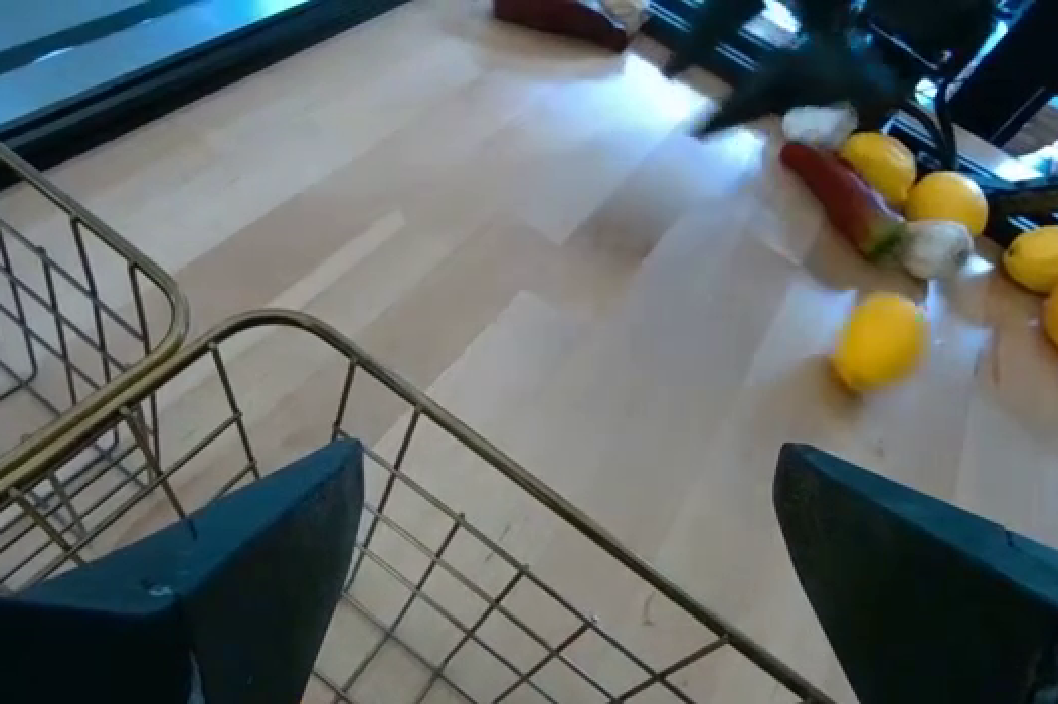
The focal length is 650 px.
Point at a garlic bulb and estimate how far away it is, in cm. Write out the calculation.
Location: (936, 248)
Endpoints: (936, 222), (936, 276)
Apparent span = 276 - 222 = 54 px
Physical span ≈ 4.0 cm
Depth = focal length * physical span / apparent span = 650 * 4.0 / 54 = 48.1 cm
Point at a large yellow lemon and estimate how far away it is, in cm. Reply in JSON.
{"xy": [946, 198], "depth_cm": 50.4}
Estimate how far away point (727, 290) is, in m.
0.439
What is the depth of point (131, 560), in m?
0.068
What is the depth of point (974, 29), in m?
0.473
